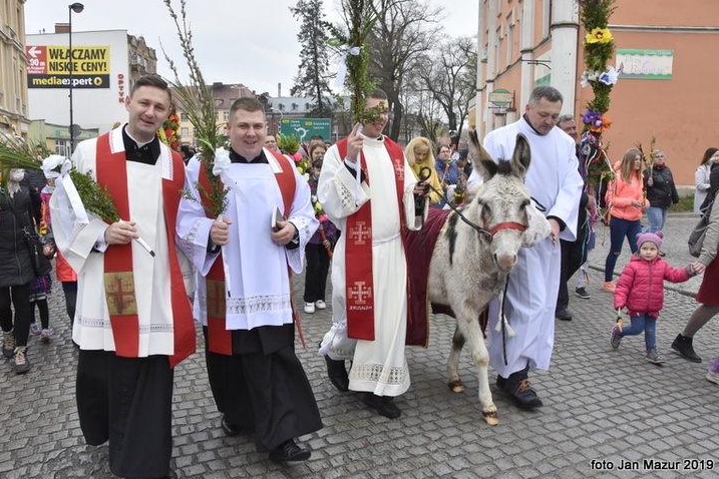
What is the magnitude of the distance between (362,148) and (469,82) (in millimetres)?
47802

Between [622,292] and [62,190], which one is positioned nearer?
[62,190]

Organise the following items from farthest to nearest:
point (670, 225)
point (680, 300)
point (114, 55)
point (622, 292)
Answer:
point (114, 55) → point (670, 225) → point (680, 300) → point (622, 292)

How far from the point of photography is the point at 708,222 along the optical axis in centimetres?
501

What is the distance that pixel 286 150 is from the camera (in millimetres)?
8685

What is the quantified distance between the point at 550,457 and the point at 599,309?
13.8 ft

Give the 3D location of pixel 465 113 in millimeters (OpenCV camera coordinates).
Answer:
(9585, -11356, 50160)

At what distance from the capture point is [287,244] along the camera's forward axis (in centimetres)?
341

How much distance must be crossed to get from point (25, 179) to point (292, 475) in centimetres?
433

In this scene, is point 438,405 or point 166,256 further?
point 438,405

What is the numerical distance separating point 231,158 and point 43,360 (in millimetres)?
3535

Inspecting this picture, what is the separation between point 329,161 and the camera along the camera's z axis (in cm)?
404

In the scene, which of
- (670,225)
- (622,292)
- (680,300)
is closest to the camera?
(622,292)

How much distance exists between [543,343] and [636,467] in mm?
1078

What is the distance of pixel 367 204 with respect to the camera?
405 centimetres

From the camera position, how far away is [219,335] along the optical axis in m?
3.35

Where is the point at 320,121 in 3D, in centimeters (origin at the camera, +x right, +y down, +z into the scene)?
(-176, -530, 2499)

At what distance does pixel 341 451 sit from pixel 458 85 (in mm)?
49776

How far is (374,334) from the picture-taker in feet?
13.2

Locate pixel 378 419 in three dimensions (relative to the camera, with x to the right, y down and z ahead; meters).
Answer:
(0.14, 1.32, 4.09)

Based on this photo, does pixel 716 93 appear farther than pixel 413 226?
Yes

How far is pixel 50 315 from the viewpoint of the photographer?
7157 millimetres

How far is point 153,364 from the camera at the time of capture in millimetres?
3155
